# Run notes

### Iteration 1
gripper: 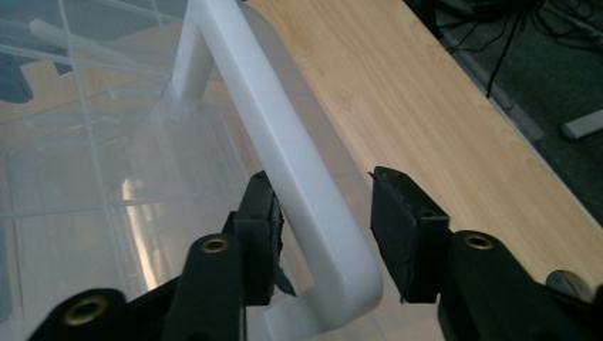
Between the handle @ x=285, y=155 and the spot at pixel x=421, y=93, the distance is 0.386 m.
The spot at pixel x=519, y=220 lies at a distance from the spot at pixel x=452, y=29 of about 1.309 m.
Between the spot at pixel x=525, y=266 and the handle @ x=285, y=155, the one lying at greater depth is the spot at pixel x=525, y=266.
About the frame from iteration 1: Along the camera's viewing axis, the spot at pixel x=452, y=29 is 1.375 m out.
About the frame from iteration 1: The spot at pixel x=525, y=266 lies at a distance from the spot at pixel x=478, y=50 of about 1.289 m.

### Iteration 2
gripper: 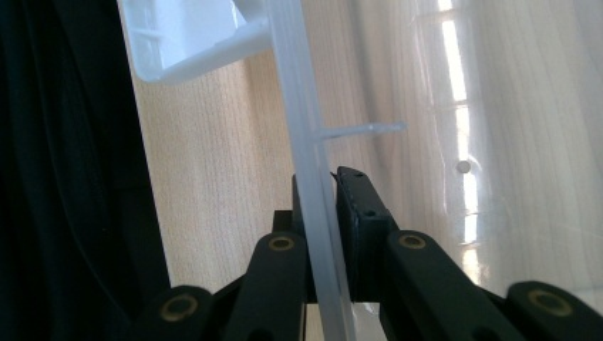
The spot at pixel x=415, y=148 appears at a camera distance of 0.153 m.

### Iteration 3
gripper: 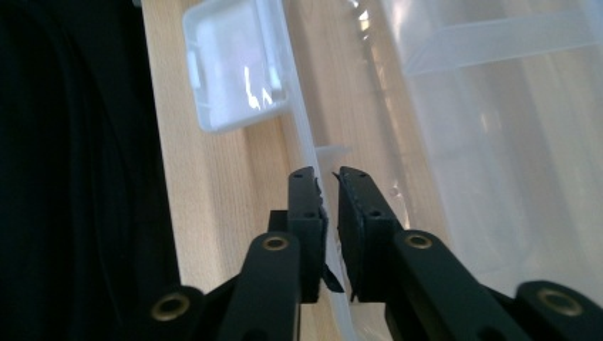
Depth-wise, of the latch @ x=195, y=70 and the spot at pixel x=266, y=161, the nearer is the latch @ x=195, y=70.
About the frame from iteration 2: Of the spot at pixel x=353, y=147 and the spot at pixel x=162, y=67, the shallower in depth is the spot at pixel x=162, y=67.
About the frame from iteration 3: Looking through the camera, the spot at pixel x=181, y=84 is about 0.225 m away.
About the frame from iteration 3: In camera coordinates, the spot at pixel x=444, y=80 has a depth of 0.249 m.
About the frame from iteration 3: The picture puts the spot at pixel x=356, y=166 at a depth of 0.229 m.
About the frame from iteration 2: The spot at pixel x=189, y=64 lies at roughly 0.082 m from the camera.
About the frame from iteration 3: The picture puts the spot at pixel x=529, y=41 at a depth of 0.261 m.
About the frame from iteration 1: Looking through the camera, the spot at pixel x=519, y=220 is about 0.350 m away.
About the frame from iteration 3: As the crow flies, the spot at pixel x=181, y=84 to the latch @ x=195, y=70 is 0.077 m.
